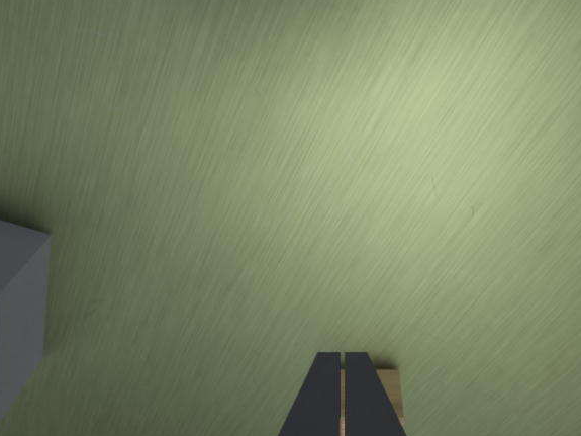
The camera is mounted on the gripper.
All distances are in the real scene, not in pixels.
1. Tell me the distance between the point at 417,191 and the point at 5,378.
23.0 centimetres
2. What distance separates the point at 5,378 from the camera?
27.7 centimetres
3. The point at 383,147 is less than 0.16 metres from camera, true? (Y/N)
N
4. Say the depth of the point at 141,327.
30.4 centimetres
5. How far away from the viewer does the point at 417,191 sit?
23.6 centimetres
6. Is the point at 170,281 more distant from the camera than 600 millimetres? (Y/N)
N
